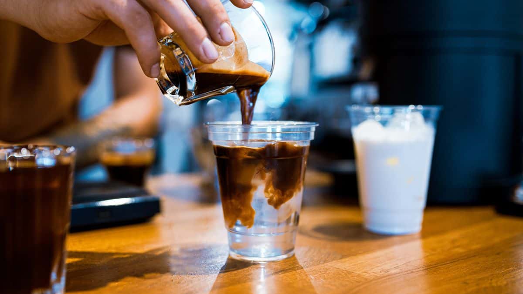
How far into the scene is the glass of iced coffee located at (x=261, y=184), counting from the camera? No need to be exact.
~19 inches

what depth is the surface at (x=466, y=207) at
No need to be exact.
~27 inches

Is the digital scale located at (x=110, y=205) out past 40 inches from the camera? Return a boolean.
False

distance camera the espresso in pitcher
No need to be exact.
~19 inches

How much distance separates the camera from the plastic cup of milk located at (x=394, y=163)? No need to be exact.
~23 inches

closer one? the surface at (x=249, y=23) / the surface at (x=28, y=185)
The surface at (x=28, y=185)

